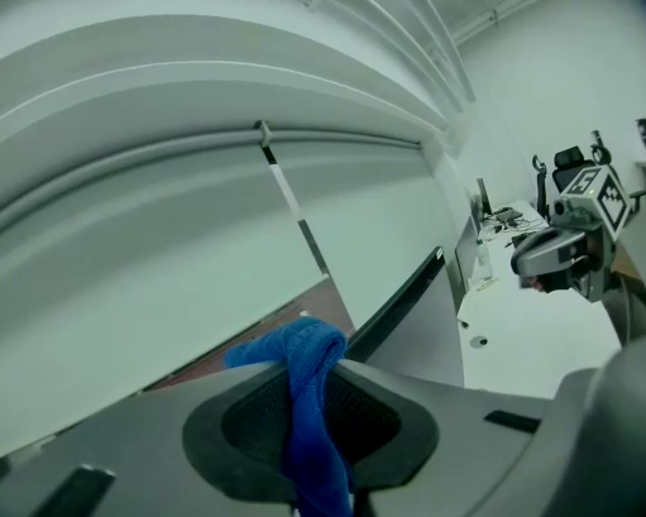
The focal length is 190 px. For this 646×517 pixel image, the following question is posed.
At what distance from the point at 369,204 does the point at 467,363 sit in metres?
0.791

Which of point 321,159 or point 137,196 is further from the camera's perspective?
point 321,159

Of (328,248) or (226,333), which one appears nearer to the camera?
(226,333)

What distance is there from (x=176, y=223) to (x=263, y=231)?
0.258 meters

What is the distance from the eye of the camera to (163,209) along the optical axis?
0.411m

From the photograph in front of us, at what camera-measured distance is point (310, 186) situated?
0.735 meters

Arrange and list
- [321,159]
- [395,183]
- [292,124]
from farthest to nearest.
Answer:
[395,183], [321,159], [292,124]

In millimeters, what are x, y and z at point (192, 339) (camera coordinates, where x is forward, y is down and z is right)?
(395, 206, -325)

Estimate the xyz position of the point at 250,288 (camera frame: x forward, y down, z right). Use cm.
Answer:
(51.8, 8.7, -20.5)

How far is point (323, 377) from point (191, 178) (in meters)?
0.623

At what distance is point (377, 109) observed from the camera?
847mm

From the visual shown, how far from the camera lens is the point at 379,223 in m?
0.959

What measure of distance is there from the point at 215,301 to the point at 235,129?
59.2 cm

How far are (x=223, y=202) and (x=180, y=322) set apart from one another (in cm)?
36.2

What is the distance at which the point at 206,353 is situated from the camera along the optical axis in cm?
40.7

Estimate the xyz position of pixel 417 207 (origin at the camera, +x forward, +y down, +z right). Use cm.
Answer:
(130.1, -36.3, 68.4)

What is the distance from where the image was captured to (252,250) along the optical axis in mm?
544

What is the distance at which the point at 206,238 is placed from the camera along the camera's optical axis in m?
0.471

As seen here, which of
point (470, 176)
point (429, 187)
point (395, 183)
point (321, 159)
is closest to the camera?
point (321, 159)

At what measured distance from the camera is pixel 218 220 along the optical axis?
1.640ft

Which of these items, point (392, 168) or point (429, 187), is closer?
point (392, 168)

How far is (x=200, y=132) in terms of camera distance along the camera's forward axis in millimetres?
484

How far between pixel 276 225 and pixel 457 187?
1.904 metres
